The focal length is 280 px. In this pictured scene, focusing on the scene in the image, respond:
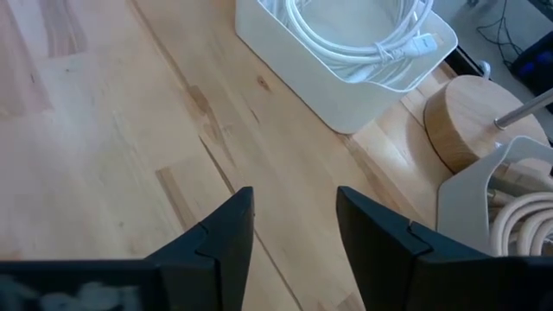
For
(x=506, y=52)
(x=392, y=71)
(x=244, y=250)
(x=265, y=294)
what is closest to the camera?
(x=244, y=250)

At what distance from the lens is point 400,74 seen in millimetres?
266

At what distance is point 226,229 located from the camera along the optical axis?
0.236ft

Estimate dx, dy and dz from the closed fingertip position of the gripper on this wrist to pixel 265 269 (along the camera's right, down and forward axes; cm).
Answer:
(-1.8, 6.5, 9.5)

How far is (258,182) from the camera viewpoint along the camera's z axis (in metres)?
0.23

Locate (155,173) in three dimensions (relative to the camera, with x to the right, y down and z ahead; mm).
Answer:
(-91, 14, 214)

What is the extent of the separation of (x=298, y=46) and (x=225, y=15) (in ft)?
0.38

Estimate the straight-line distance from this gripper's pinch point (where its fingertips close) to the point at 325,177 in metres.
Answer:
0.15

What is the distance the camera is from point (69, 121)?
213 millimetres

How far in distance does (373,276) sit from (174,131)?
0.20 metres

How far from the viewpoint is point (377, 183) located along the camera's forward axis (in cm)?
26.6

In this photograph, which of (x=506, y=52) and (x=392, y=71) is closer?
(x=392, y=71)

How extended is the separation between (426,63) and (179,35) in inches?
9.43

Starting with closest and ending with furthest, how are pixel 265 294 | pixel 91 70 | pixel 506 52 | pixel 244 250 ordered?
pixel 244 250
pixel 265 294
pixel 91 70
pixel 506 52

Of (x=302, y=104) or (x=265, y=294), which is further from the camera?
(x=302, y=104)

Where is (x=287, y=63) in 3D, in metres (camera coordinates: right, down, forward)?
(0.011, -0.088, 0.269)

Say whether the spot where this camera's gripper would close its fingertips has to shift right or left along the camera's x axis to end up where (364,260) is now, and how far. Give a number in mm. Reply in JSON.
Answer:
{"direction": "right", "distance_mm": 18}

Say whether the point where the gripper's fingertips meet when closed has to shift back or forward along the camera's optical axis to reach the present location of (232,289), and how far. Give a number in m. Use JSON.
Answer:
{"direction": "back", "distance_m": 0.036}

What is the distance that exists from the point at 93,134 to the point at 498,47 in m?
3.11

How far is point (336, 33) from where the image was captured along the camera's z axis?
1.133 feet

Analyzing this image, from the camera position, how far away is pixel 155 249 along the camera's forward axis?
0.626 ft

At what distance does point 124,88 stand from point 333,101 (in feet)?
0.59

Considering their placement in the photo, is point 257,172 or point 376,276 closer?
point 376,276

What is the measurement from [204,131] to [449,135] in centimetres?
24.4

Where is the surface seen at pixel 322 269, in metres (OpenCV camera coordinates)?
(0.036, 0.088, 0.216)

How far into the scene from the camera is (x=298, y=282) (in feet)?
0.68

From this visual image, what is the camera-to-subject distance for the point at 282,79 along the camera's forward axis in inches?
11.36
